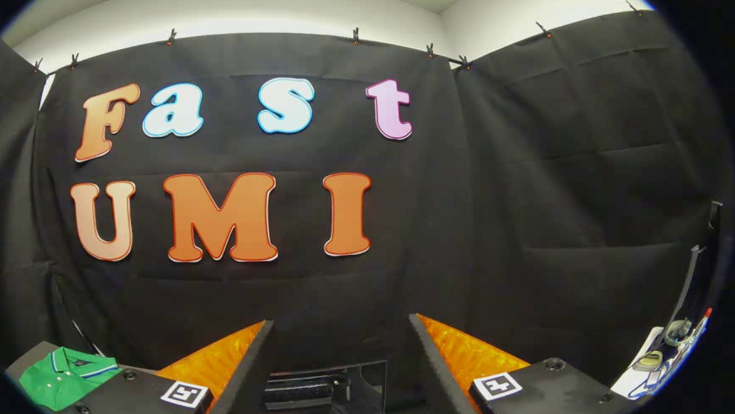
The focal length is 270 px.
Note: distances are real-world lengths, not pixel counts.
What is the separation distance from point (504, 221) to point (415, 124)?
613 mm

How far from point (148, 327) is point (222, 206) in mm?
635

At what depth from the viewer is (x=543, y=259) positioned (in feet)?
3.033

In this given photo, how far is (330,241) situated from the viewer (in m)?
0.926

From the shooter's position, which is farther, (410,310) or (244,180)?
(410,310)

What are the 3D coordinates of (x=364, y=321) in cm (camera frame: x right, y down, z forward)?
(-0.2, 51.0, 96.6)

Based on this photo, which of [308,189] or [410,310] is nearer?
[308,189]

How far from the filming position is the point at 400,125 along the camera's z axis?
1049mm

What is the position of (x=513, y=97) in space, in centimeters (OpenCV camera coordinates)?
(69.2, -57.5, 102.3)

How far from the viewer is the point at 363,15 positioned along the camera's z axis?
4.163ft

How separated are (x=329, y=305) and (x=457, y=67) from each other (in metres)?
1.475

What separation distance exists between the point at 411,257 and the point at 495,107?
89.0 cm

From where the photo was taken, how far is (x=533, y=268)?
0.954m

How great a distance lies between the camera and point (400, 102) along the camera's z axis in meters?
1.055

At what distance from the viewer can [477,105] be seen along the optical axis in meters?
1.173

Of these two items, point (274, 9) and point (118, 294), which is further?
point (274, 9)

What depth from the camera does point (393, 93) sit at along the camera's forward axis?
1.044 metres
